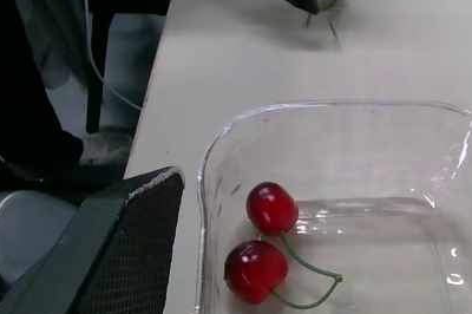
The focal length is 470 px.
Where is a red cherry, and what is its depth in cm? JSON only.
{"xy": [255, 265], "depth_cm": 23.9}
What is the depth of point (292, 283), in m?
0.26
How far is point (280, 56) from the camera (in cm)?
35.7
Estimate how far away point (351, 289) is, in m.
0.25
